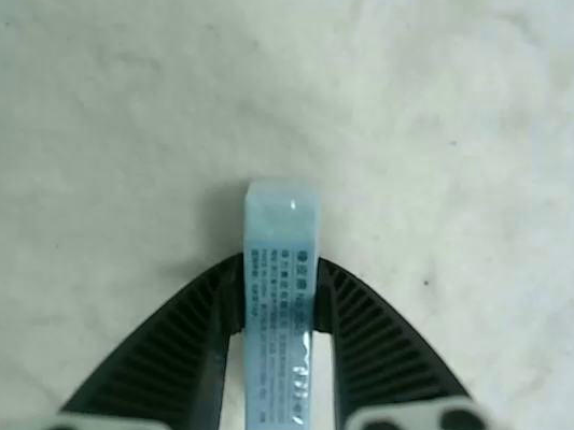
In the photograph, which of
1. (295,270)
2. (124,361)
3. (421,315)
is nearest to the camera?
(124,361)

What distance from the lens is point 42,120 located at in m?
0.14

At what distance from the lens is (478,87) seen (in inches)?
5.35

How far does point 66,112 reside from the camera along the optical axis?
138 mm

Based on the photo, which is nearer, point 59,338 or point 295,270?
point 295,270

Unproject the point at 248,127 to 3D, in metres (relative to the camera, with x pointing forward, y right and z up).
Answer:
(0.139, -0.011, 0.025)

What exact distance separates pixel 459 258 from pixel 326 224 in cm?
4.2

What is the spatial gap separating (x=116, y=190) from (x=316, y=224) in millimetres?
63

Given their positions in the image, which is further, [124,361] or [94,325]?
[94,325]

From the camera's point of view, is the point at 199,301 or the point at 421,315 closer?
the point at 199,301

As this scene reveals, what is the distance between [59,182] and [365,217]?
0.09m

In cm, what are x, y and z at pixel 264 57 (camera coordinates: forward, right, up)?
(13.4, -0.6, 4.4)

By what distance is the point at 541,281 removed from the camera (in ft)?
0.49

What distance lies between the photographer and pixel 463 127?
0.14m

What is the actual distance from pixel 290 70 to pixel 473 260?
0.261ft

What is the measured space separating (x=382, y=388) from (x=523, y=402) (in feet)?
0.32

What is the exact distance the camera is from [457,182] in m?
0.14

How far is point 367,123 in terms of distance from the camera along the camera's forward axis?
0.14m

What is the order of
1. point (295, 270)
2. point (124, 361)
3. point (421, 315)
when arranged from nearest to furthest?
point (124, 361) → point (295, 270) → point (421, 315)

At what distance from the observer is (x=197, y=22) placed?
13.2cm

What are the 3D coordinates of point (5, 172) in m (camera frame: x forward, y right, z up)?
(0.142, -0.080, 0.012)

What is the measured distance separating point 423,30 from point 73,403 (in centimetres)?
12.1

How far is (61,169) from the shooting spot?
0.14m
